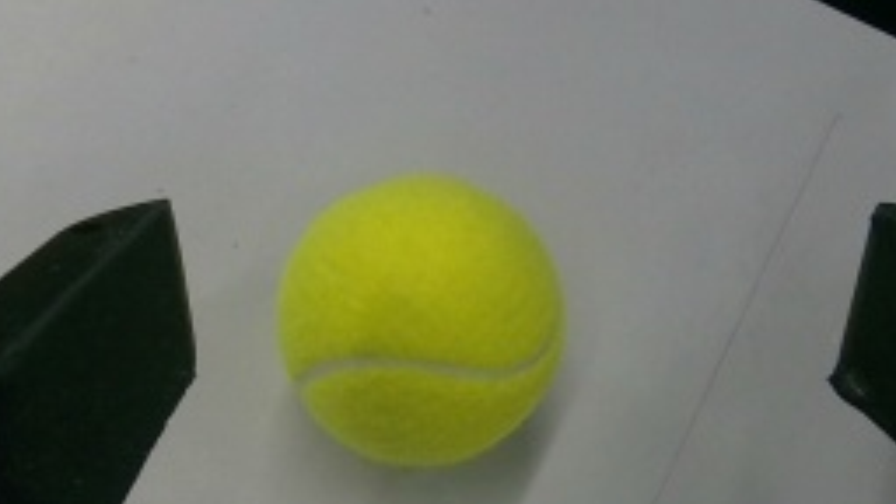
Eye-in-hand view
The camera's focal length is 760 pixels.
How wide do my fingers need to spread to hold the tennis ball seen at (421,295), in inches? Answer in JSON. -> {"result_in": 2.4}
